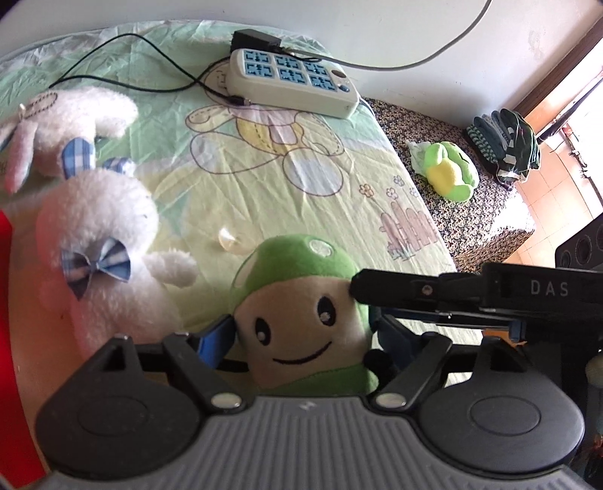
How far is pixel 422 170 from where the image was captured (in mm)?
590

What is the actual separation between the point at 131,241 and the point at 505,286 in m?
0.181

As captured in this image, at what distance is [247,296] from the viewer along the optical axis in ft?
0.428

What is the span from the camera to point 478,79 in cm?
67.9

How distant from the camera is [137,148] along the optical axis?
21.0 cm

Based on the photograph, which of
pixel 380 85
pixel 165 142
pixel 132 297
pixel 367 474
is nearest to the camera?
pixel 367 474

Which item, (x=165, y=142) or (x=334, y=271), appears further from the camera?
(x=165, y=142)

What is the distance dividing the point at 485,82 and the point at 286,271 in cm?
102.0

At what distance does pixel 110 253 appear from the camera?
0.118 metres

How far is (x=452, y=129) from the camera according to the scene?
2.847 ft

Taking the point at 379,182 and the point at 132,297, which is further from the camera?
the point at 379,182

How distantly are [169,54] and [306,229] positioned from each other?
32.6 cm

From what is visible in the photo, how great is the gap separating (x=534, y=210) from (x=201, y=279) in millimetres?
2563

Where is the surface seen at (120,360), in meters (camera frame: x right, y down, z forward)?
(-0.063, 0.037, 0.072)

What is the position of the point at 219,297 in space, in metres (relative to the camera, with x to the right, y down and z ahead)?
(-0.064, 0.032, 0.187)

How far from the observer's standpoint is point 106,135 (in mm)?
177

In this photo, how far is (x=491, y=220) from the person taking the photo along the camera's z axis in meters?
0.680
